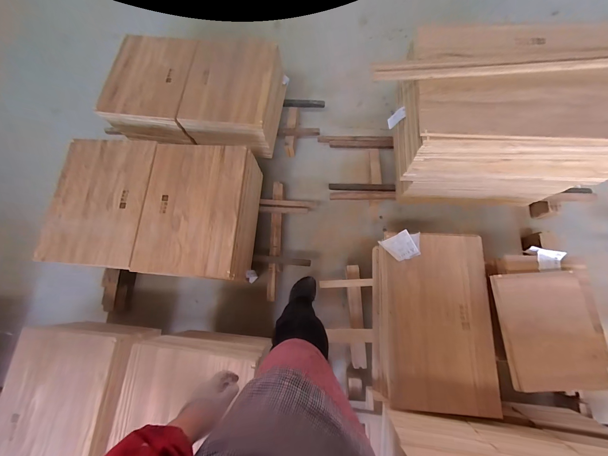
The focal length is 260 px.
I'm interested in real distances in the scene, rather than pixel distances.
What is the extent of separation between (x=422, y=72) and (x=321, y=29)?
3.258 ft

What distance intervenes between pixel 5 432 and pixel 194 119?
3.709 feet

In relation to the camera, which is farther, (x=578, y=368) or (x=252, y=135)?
(x=252, y=135)

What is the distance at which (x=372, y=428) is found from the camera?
83.9cm

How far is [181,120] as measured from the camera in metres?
1.03

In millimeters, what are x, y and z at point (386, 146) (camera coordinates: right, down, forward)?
(396, -394, 1253)

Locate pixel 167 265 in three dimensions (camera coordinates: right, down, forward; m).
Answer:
(-0.458, 0.124, 0.870)

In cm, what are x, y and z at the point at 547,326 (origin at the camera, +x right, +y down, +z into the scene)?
(66.5, 26.9, 70.9)

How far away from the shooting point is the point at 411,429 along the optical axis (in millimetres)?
624

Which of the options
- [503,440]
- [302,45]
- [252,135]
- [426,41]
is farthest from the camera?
[302,45]

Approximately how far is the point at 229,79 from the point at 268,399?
44.07 inches

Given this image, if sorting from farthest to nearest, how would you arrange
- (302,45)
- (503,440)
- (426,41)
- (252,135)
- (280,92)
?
1. (302,45)
2. (280,92)
3. (252,135)
4. (426,41)
5. (503,440)

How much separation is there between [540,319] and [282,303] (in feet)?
2.90

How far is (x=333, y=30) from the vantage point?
1434mm

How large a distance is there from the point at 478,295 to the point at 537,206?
65.3cm

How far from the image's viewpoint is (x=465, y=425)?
2.268 feet

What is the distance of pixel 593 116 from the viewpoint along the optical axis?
0.65 metres

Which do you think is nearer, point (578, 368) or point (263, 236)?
point (578, 368)

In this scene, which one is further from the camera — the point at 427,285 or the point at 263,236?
the point at 263,236

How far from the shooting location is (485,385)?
726 mm

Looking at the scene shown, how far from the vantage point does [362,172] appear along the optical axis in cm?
123.9

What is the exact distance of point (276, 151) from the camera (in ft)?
4.15

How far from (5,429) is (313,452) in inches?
38.71
